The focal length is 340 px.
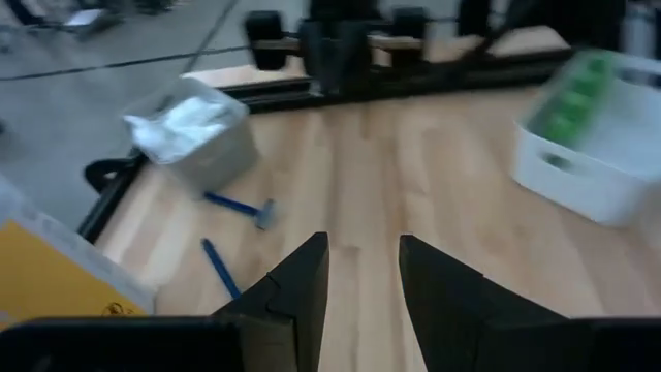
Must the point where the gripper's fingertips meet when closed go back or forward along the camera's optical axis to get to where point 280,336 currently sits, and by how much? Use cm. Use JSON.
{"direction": "back", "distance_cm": 6.0}

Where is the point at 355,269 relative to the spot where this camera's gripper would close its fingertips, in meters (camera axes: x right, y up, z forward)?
(0.014, -0.068, 0.254)

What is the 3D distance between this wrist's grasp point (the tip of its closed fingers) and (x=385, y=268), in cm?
26.2

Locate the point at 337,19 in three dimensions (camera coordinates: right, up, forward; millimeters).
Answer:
(4, 173, 339)

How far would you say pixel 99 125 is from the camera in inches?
91.07

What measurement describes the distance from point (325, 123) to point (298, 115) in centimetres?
5.7

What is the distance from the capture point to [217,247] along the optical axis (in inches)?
16.29

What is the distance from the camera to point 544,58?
1.762 ft

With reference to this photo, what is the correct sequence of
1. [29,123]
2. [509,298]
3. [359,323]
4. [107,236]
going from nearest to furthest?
[509,298] → [359,323] → [107,236] → [29,123]

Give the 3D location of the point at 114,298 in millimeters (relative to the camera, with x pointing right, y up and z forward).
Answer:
(-206, -102, 311)

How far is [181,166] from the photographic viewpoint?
422 mm

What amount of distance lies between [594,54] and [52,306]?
0.60 meters

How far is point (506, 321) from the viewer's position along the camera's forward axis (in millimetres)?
56

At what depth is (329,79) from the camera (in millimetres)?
303

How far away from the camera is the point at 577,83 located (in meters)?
0.37

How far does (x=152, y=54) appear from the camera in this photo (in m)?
2.96

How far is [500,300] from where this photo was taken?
6.4cm

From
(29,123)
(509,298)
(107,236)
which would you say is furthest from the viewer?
(29,123)

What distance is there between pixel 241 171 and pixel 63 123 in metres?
2.69

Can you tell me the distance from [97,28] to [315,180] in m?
4.39

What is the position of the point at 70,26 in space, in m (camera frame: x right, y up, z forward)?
(-2.723, 1.686, 3.431)

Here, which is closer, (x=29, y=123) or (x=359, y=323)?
(x=359, y=323)

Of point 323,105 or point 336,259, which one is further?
point 323,105

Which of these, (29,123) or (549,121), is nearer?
(549,121)

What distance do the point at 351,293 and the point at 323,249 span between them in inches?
10.61

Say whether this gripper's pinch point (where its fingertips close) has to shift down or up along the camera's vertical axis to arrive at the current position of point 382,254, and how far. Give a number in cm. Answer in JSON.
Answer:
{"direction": "down", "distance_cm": 5.3}

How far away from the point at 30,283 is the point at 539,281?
429mm
